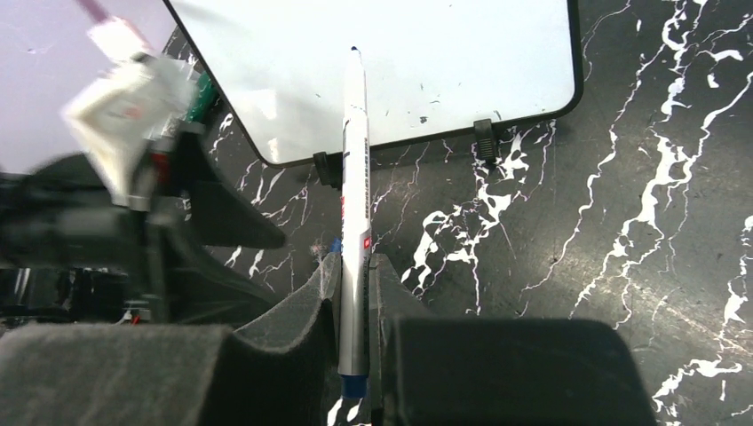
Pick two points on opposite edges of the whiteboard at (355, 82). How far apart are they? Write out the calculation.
True size ~ 30.2 cm
Opposite edges: (216, 82), (580, 82)
Size in pixels = 580 - 216 = 364 px
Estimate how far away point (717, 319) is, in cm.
22.6
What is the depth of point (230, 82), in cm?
34.9
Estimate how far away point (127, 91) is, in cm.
18.4
